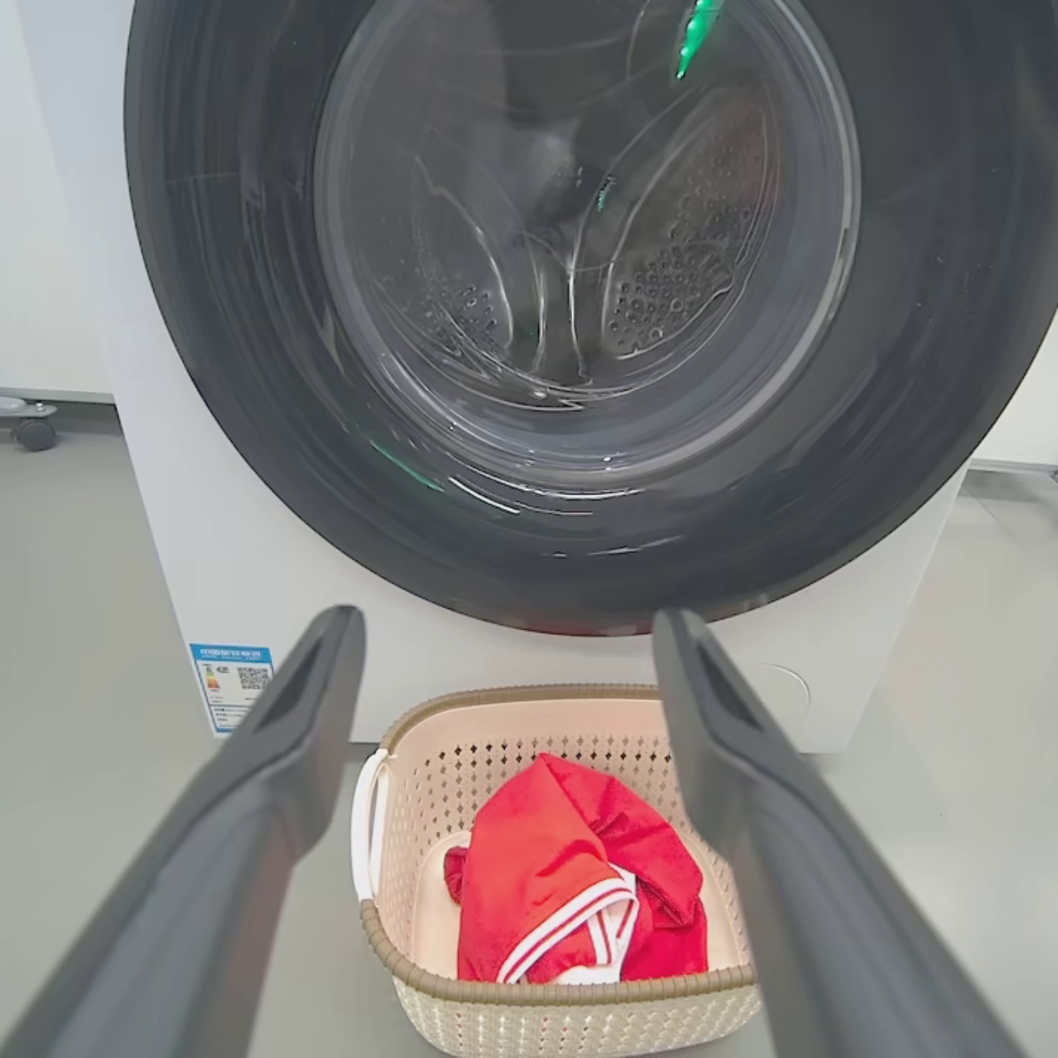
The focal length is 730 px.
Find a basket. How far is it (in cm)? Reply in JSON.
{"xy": [537, 1015], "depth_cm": 35.4}
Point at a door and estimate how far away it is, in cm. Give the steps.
Position in the image: (954, 286)
Opposite edges: (162, 312), (1054, 312)
Size in the image = 1054 - 162 = 892 px
Actual size ≈ 45.5 cm
Distance from the camera = focal length × actual size / size in the image = 730 × 45.5 / 892 = 37.2 cm
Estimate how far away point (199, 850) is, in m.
0.07
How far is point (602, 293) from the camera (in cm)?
46.7
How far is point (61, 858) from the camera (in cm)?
54.4
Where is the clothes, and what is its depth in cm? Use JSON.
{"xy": [569, 881], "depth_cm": 44.5}
